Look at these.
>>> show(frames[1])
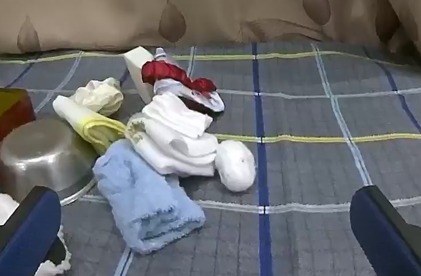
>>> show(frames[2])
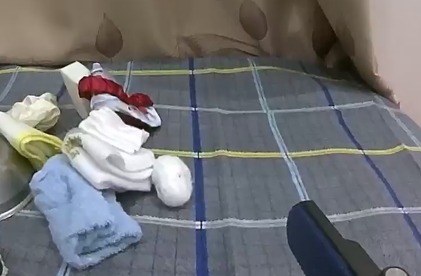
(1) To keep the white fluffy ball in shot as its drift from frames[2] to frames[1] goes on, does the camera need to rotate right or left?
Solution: right
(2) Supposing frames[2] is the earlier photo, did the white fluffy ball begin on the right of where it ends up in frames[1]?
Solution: no
